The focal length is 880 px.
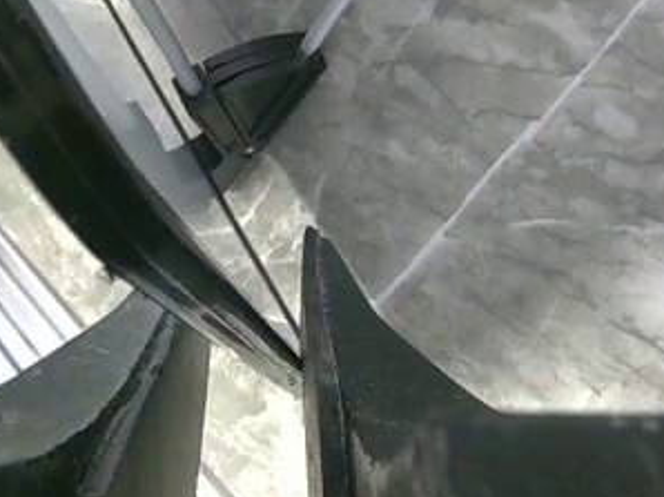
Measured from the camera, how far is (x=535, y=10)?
195 millimetres

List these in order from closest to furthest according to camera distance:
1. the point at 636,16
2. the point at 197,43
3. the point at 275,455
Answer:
1. the point at 636,16
2. the point at 197,43
3. the point at 275,455

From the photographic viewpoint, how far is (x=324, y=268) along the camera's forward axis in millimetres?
126

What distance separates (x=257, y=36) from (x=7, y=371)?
0.30 metres

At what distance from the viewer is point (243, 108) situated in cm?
25.5

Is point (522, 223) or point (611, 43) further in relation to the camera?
point (522, 223)

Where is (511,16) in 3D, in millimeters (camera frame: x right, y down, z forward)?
(42, -54, 200)

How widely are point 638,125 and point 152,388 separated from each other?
0.14 meters

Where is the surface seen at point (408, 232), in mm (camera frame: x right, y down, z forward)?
(21, -5, 243)

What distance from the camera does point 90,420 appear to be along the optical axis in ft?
0.24

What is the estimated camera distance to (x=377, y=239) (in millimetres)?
252

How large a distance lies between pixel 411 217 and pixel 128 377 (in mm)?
160

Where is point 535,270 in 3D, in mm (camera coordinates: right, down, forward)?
(49, 5, 216)

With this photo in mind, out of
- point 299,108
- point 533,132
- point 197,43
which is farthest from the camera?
point 197,43

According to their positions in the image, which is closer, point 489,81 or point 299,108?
point 489,81

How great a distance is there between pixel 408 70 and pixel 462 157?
1.06 inches

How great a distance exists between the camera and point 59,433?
0.230 ft

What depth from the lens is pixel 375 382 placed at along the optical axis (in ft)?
0.28

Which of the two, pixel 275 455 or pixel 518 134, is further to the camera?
pixel 275 455

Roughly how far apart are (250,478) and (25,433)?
27.3 cm

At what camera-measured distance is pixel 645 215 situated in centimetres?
19.2

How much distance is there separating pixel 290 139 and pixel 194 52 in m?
0.05

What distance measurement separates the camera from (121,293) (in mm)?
369
